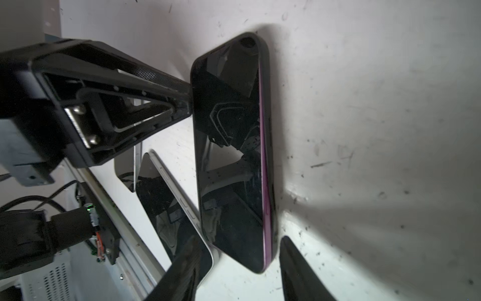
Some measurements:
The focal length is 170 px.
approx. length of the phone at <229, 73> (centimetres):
14.9
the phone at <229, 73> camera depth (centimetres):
11.5
